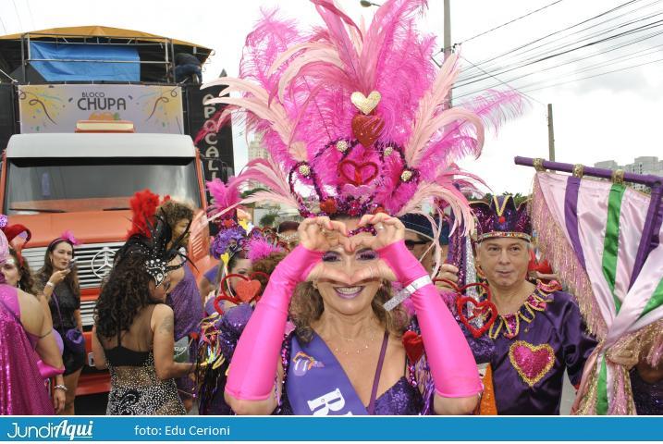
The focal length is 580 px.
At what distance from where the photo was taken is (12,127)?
299 inches

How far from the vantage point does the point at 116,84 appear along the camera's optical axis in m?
7.91

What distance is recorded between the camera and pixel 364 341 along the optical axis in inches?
93.4

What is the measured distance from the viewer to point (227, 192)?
8.85 ft

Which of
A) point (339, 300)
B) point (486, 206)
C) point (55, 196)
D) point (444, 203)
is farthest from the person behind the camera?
point (55, 196)

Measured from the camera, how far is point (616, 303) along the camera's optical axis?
2346mm

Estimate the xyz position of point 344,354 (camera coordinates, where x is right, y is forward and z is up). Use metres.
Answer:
(0.05, 2.36, -0.54)

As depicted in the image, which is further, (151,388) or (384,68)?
(151,388)

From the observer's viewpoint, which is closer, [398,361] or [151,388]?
[398,361]

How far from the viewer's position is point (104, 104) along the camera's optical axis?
7793 mm

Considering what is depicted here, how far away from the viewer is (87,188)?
6895 millimetres

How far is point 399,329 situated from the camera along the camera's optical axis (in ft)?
7.74

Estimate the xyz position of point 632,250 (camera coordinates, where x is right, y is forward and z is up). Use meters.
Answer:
(1.23, 2.36, -0.11)

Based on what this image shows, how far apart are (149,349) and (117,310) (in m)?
0.29

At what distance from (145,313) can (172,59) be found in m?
6.82

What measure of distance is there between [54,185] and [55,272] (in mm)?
1878

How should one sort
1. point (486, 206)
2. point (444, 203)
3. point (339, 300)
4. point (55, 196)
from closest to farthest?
point (339, 300) → point (444, 203) → point (486, 206) → point (55, 196)

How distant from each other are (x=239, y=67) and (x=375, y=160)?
2.31 ft

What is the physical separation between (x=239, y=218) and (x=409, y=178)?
395 centimetres

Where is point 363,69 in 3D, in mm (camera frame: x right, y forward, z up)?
(122, 2191, 575)

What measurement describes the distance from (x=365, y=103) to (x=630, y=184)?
1.17 m

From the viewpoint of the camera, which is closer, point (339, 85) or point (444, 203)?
point (339, 85)

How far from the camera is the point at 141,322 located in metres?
3.37
